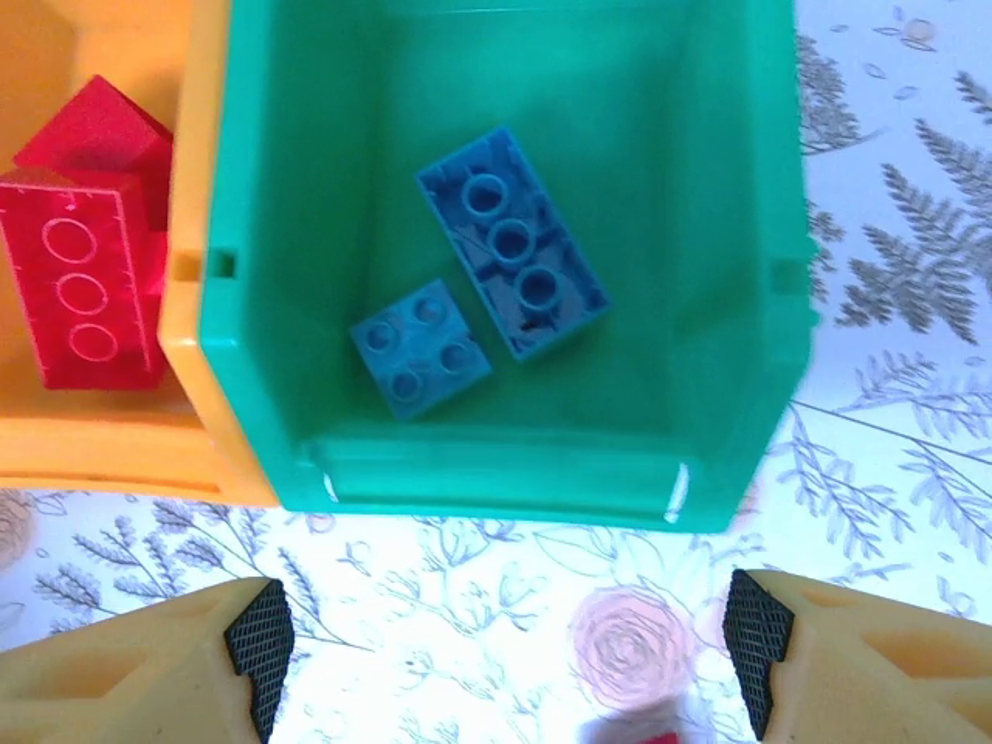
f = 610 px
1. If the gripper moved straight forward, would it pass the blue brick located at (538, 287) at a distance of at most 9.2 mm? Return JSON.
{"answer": false}
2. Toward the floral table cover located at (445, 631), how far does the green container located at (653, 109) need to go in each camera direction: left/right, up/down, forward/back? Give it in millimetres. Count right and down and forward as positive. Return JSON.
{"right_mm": -68, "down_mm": 169, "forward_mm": -7}
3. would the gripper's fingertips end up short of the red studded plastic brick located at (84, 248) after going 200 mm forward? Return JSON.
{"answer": false}
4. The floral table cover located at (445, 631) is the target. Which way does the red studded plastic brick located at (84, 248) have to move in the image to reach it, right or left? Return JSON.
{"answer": "right"}
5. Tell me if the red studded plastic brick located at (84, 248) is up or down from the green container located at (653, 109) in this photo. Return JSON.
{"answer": "down"}
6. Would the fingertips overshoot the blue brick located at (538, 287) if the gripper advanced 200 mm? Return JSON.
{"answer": true}
